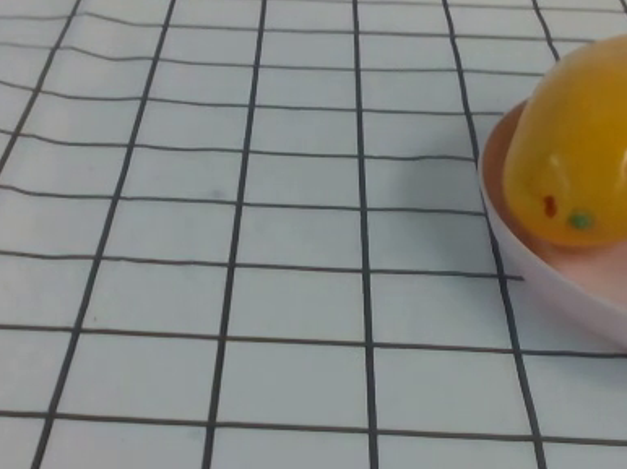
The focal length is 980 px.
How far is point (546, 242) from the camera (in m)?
0.344
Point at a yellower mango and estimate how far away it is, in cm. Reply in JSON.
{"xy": [606, 141], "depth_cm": 30.3}
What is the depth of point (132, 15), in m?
0.486
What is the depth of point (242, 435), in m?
0.282
